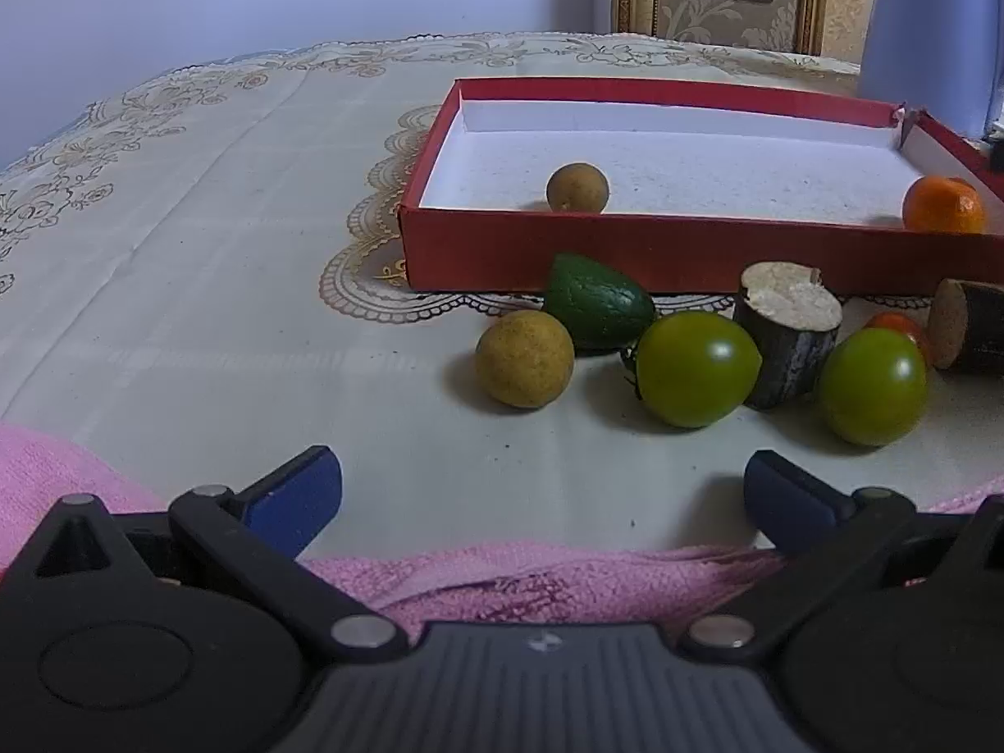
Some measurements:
teleop here, will the yellow-brown round fruit at column 526, row 349 fit between the pads at 0.013 meters open?
[a] Yes
[b] No
[b]
How far is the yellow-brown round fruit at column 526, row 349 located from the green avocado at column 603, row 309?
[a] 0.06 meters
[b] 0.03 meters
[b]
What's the distance to the green avocado from the camera position?
[a] 0.06 meters
[b] 0.13 meters
[c] 0.09 meters
[d] 0.18 meters
[d]
i need the depth for the blue kettle
[a] 0.42 meters
[b] 0.20 meters
[a]
